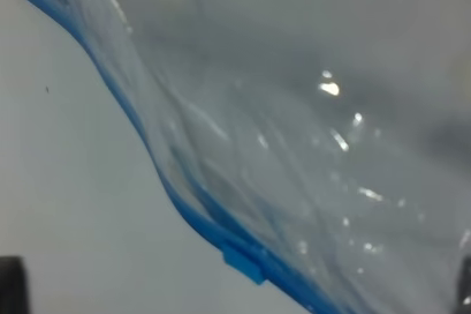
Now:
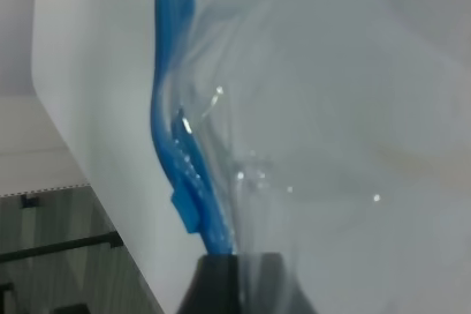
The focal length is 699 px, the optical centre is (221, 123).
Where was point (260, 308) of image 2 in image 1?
on the gripper
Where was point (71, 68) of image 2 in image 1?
out of view
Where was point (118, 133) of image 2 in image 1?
out of view
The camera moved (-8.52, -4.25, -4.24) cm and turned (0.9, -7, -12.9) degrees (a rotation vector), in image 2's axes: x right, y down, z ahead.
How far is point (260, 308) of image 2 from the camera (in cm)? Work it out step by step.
Match in image 1: it moves with the camera, so can't triangulate
Estimated depth ≈ 9.9 cm
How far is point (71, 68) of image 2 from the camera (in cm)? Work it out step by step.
Match in image 1: out of view, so can't triangulate
Estimated depth ≈ 61.2 cm
